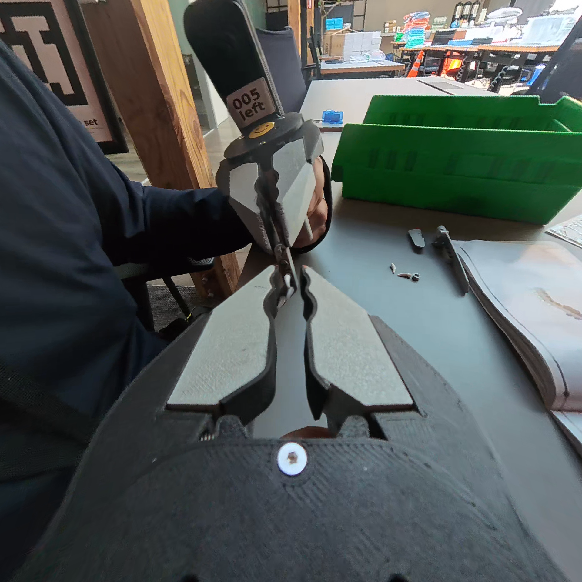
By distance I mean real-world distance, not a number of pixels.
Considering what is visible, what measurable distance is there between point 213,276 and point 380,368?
119.0 cm

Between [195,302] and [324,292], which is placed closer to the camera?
[324,292]

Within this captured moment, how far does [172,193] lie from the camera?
1.128ft

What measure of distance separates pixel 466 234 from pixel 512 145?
0.099 metres

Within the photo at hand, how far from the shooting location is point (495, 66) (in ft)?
9.779

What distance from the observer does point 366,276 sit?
0.262 metres

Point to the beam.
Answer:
(285,267)

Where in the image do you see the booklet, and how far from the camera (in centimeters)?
(519, 299), 21.8 centimeters

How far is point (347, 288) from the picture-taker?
0.250 m

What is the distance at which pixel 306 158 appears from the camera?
166 mm

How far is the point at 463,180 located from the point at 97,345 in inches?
17.46

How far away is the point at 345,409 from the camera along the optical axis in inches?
2.62

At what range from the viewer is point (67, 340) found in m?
0.195

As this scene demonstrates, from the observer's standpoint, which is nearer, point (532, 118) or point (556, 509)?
point (556, 509)

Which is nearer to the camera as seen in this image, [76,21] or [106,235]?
[106,235]

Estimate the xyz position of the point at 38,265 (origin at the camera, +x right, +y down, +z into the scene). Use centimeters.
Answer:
(-19.1, -1.9, 18.5)

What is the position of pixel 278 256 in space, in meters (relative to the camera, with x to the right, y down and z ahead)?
(-0.007, -0.020, 0.141)

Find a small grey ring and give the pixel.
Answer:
(416, 276)

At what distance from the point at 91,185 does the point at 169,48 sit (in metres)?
0.737

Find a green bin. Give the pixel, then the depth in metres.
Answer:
(456, 170), 0.301 metres

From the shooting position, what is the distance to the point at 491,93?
954mm
